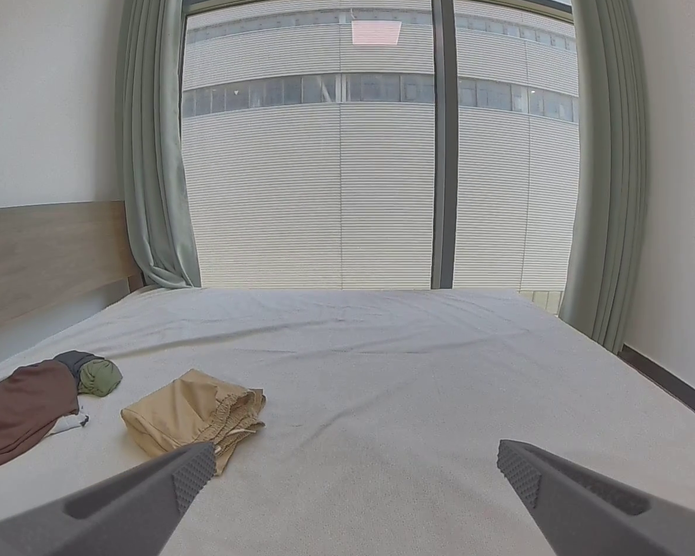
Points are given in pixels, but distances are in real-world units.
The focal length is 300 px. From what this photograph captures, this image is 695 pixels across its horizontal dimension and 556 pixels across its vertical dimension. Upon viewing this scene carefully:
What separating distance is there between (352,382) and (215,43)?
1811 millimetres

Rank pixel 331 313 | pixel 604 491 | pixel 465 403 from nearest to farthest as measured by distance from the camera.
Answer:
pixel 604 491 < pixel 465 403 < pixel 331 313

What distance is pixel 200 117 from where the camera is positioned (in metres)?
1.433

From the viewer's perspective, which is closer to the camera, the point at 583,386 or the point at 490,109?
the point at 583,386

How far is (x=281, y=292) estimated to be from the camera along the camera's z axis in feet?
4.739

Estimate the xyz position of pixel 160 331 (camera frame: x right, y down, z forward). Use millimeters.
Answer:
(-636, 176, 933)

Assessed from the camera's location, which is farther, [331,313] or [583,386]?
[331,313]

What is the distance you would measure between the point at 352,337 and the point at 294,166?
98.8cm

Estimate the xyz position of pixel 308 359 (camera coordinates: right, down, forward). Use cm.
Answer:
(-10.3, 21.3, 78.4)

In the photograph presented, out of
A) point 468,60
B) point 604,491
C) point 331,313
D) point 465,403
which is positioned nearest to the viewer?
point 604,491

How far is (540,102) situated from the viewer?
4.279 ft

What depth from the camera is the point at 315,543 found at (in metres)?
0.298

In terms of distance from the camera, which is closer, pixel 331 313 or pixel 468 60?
pixel 331 313

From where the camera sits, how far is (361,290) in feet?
4.780

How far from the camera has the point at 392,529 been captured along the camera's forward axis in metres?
0.314

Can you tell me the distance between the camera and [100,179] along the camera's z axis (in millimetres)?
1224

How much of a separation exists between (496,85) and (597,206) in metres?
0.797

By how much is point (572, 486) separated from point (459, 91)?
1688mm

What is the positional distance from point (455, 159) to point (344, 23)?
36.40 inches

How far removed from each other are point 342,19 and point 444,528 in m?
1.960

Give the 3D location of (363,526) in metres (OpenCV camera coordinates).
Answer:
(0.020, 0.318, 0.321)

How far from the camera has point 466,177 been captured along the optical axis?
1.412 meters

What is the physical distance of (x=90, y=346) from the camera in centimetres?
78.9
